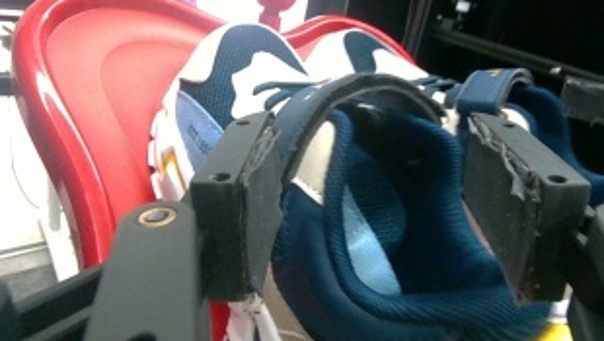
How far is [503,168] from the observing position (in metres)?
0.08

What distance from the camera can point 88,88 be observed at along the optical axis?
21.0 cm

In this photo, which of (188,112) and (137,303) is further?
(188,112)

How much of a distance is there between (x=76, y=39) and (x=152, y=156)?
76mm

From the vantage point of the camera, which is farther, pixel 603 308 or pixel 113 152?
pixel 113 152

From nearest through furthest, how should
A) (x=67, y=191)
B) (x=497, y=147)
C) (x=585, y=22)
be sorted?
(x=497, y=147) < (x=67, y=191) < (x=585, y=22)

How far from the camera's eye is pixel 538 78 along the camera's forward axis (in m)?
1.16

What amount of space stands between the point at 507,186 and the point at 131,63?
213 millimetres

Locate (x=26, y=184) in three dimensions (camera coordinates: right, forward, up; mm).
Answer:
(-1050, 1729, -49)

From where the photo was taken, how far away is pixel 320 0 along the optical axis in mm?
1941

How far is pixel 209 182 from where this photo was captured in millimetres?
77

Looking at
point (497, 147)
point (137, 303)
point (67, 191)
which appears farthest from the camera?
point (67, 191)

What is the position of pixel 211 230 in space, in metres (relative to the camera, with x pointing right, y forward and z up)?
(-0.016, 0.080, -0.011)

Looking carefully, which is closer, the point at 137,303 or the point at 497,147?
the point at 137,303

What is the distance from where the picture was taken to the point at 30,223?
67.91 inches

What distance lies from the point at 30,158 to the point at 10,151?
0.10 m

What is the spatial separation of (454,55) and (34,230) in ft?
5.47

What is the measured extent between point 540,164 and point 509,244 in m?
0.02

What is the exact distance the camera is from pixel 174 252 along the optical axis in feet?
0.22

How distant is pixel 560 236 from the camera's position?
0.07m

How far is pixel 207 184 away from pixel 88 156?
5.22 inches

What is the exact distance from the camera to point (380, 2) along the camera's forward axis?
1.44m

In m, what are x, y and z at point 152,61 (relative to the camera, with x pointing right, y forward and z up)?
(-0.083, 0.245, 0.062)
